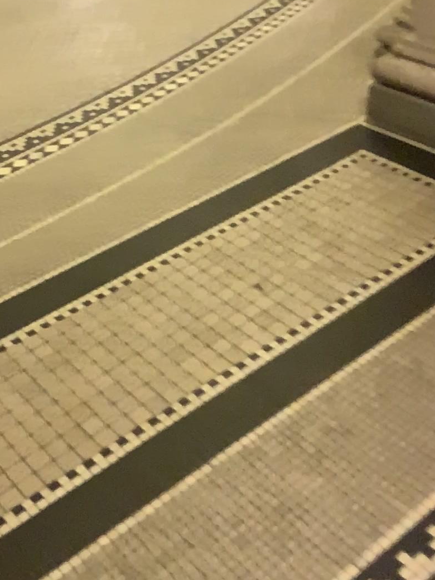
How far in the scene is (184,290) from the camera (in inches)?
84.3

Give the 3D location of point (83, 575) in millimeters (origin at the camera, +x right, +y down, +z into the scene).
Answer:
(-227, 480, 1521)

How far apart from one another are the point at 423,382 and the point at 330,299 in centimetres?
32

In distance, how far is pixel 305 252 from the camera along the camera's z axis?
7.37 feet

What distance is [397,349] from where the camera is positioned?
6.39 feet

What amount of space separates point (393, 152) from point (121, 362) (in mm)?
1169

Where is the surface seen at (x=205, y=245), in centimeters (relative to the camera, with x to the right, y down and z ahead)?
(-3, -12, 229)

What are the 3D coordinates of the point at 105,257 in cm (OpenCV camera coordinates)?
(-29, -8, 226)

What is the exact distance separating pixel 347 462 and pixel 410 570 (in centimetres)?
24

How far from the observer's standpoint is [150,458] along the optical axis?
1.73 m

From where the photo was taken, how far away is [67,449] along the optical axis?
1748 mm

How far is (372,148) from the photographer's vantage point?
268 centimetres

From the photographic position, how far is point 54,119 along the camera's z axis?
2917 mm

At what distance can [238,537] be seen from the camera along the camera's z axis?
5.16 feet

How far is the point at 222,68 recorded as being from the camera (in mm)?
3182
